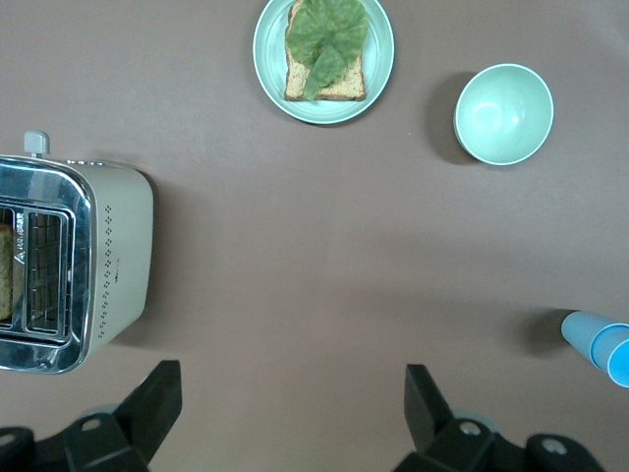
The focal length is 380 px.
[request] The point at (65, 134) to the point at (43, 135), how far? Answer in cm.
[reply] Estimated: 13.6 centimeters.
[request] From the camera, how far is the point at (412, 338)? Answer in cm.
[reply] It's 63.0 centimeters away.
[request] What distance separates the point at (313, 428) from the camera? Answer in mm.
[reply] It's about 656 millimeters away.
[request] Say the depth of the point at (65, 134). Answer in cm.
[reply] Somewhere near 57.7 centimeters.
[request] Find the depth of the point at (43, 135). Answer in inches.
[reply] Maybe 18.0 inches.
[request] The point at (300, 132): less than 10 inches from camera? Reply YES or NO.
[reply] NO
